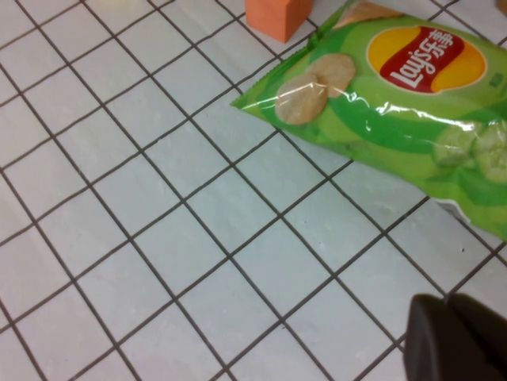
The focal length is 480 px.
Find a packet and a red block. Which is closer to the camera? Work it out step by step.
Packet: at (402, 93), depth ≈ 25.1 cm
Red block: at (277, 17), depth ≈ 33.6 cm
Compare the depths: 25.1 < 33.6
Answer: packet
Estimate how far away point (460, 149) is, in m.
0.243
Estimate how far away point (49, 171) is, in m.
0.313
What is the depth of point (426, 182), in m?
0.267
